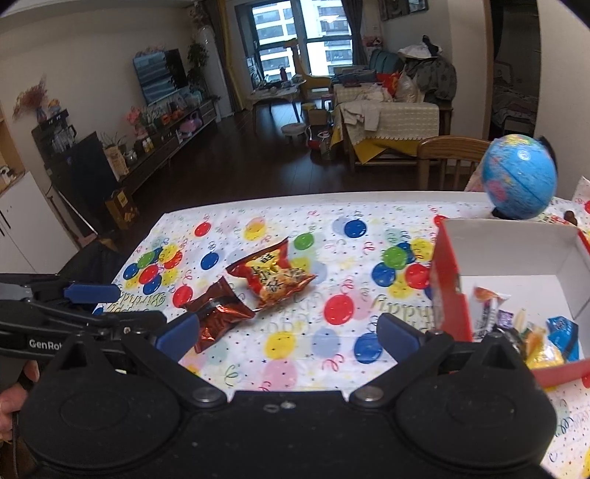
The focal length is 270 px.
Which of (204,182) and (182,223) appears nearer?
(182,223)

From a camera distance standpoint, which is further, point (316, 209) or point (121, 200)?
point (121, 200)

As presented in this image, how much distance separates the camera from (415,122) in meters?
1.607

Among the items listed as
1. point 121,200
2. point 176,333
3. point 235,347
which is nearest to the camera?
point 176,333

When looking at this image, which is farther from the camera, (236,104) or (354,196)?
(236,104)

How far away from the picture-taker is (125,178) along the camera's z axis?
2.181 metres

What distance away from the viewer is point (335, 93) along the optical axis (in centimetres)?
234.5

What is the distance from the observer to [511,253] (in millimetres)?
321

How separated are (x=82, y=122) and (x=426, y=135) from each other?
301.2 centimetres

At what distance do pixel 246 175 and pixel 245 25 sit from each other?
3372 mm

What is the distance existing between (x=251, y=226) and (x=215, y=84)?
4.413 meters

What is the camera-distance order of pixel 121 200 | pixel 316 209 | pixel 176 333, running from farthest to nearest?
pixel 121 200 > pixel 316 209 > pixel 176 333

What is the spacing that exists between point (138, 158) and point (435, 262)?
9.675 ft

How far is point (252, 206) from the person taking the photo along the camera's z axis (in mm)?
617

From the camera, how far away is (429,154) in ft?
2.416

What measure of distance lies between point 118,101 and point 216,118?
197.9 centimetres

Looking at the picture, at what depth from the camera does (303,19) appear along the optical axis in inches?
130.70

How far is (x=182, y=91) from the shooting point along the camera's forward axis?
341.8 centimetres

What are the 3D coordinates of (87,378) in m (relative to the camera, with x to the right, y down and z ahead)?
(-0.051, 0.032, 0.050)

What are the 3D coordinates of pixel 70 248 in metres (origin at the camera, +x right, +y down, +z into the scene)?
(-1.673, -0.018, 1.604)

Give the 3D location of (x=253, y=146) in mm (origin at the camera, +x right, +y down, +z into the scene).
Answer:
(-408, -1163, 2897)

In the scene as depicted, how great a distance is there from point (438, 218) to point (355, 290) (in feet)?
0.801

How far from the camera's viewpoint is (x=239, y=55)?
3778 mm
